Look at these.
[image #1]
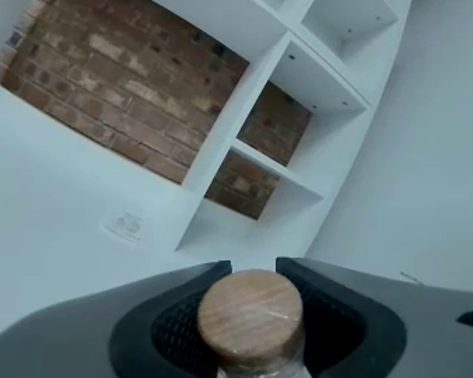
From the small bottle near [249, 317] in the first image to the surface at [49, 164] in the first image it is 572 mm.
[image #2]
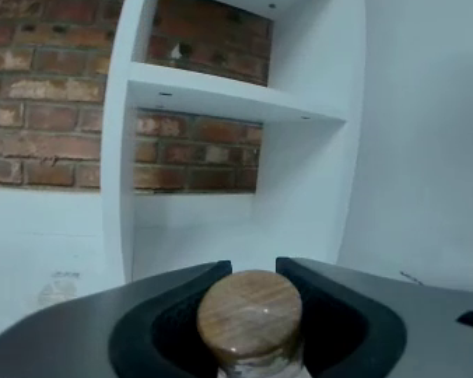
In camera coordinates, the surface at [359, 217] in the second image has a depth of 584 mm.
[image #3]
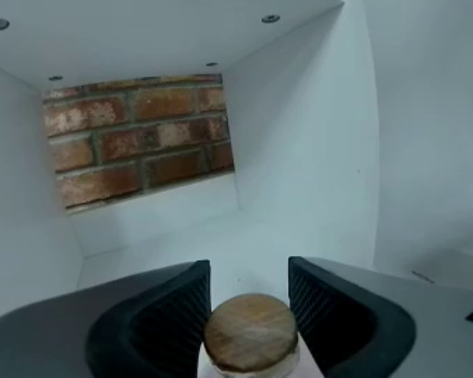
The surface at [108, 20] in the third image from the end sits 461 mm from the camera.
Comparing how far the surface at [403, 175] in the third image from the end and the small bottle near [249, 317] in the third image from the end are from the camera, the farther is the surface at [403, 175] in the third image from the end.
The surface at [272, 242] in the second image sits 400 mm from the camera.
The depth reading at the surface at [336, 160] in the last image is 170 mm.
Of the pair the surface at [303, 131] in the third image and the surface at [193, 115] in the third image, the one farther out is the surface at [193, 115] in the third image.
